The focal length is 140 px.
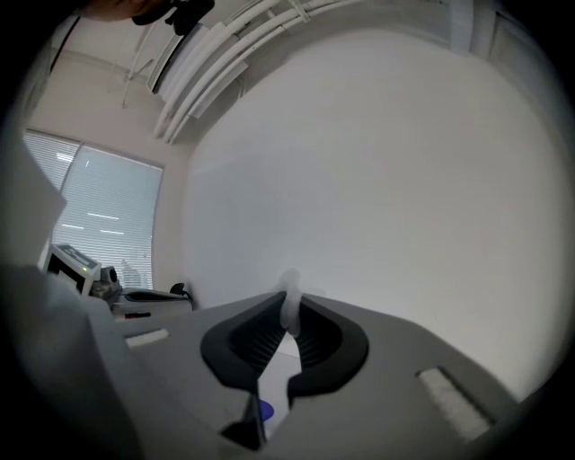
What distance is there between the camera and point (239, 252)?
2.058 ft

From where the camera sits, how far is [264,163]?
0.594 m

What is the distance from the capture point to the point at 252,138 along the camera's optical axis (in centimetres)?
67.6

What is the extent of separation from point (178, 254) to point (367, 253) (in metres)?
1.574

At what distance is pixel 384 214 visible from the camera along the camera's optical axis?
0.330m

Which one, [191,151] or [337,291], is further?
[191,151]

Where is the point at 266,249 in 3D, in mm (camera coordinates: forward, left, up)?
(539, 96, -85)

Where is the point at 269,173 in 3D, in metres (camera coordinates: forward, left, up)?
(0.570, 0.093, 0.241)

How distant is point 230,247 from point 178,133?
1.624m

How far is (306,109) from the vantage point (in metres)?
0.498

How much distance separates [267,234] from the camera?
1.783 feet

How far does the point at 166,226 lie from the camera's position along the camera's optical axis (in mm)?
1095

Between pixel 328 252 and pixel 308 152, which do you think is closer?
pixel 328 252

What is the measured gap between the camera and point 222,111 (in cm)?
103.3

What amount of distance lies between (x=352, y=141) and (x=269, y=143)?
0.388 metres

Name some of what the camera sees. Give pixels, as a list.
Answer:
- lid (267, 411)
- white wipe (290, 310)

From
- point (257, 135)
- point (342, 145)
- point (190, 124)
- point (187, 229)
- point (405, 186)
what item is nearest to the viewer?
point (405, 186)

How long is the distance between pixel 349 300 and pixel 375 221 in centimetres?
24.3
